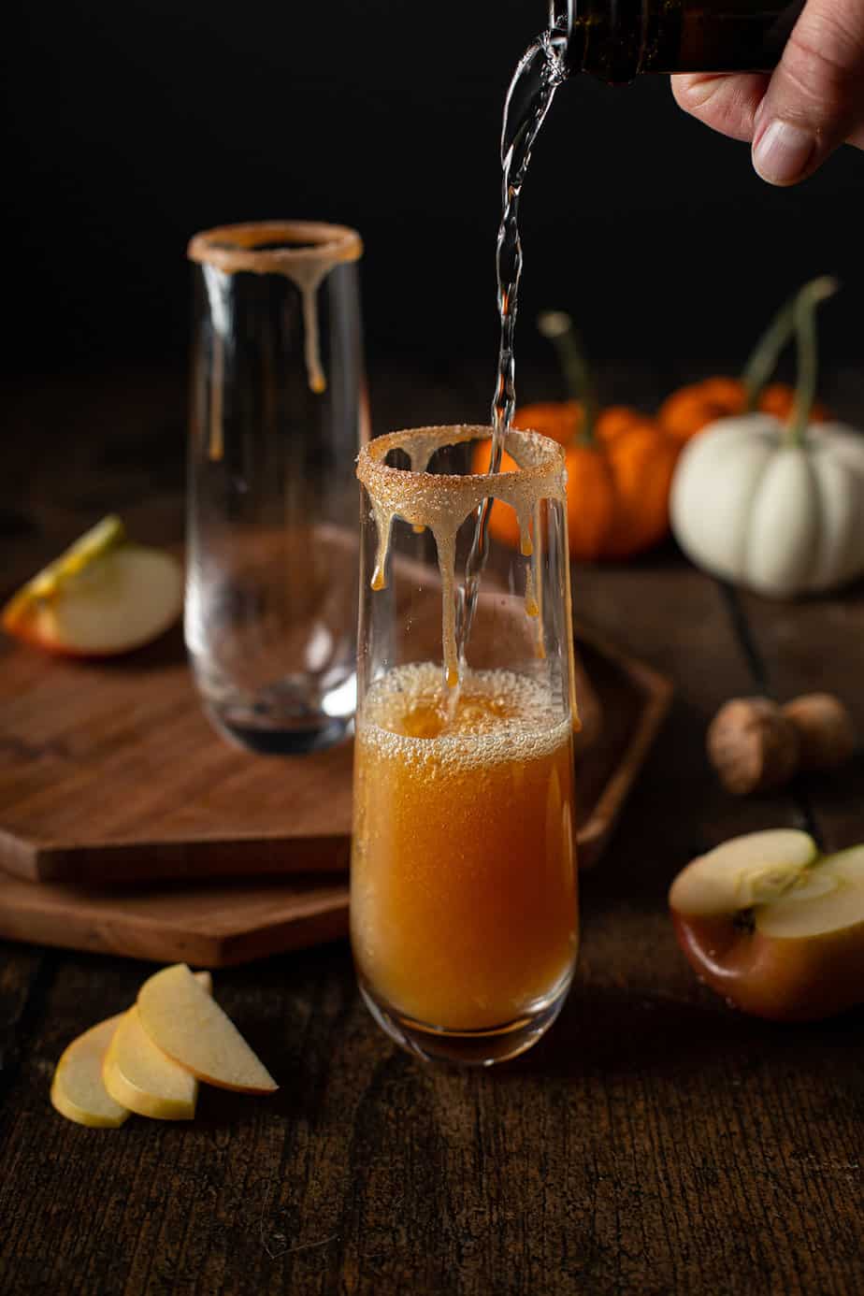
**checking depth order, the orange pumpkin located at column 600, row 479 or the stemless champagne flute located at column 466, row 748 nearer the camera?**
The stemless champagne flute.

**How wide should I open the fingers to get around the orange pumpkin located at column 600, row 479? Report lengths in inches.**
2.9 in.

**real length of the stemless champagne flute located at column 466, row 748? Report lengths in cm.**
14.2 cm.

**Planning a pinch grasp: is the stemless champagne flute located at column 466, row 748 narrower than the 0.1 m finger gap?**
Yes.

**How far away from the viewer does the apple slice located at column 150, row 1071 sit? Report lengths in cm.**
51.3 cm.

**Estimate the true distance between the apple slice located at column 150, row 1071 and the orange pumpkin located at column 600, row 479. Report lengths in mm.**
380 mm.

